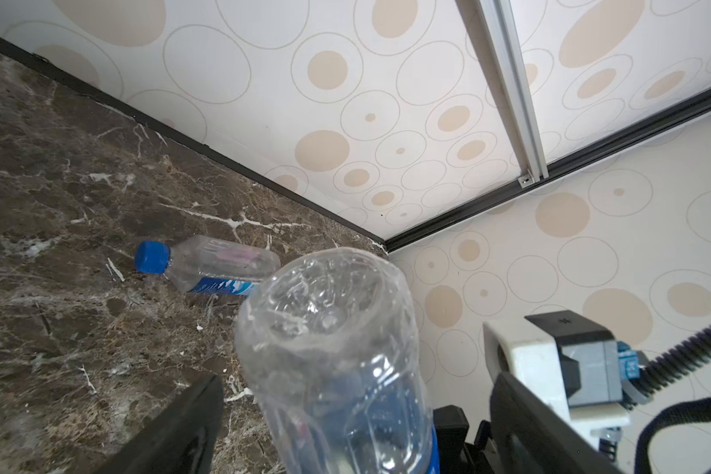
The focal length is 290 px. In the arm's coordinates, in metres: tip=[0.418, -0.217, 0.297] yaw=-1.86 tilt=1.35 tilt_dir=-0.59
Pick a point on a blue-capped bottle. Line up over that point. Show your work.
Blue-capped bottle: pixel (207, 264)
Where the gripper would land: (51, 461)
Error right in the picture ≈ 0.035 m
Error up in the picture ≈ 0.163 m
Picture right, in the arm's axes = (cos(yaw), sin(yaw)) = (cos(-1.86), sin(-1.86)) = (-0.285, -0.958)
Picture up, in the arm's axes = (-sin(yaw), cos(yaw)) = (0.958, -0.285)
Move = error right × picture right + error up × picture up = 0.035 × (-0.285, -0.958) + 0.163 × (0.958, -0.285) = (0.146, -0.080) m
Target = tip + move = (0.418, -0.217) + (0.146, -0.080) = (0.564, -0.297) m
Distance to move = √(0.146² + (-0.080)²) = 0.166 m
Lined up already (within 0.02 m)? 0.166 ≥ 0.02, so no
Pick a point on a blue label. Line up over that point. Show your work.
Blue label: pixel (221, 286)
Where the gripper would land: (51, 461)
Error right in the picture ≈ 0.064 m
Error up in the picture ≈ 0.155 m
Picture right, in the arm's axes = (cos(yaw), sin(yaw)) = (cos(-1.86), sin(-1.86)) = (-0.285, -0.958)
Picture up, in the arm's axes = (-sin(yaw), cos(yaw)) = (0.958, -0.285)
Move = error right × picture right + error up × picture up = 0.064 × (-0.285, -0.958) + 0.155 × (0.958, -0.285) = (0.130, -0.105) m
Target = tip + move = (0.418, -0.217) + (0.130, -0.105) = (0.548, -0.322) m
Distance to move = √(0.130² + (-0.105)²) = 0.167 m
Lined up already (within 0.02 m)? 0.167 ≥ 0.02, so no
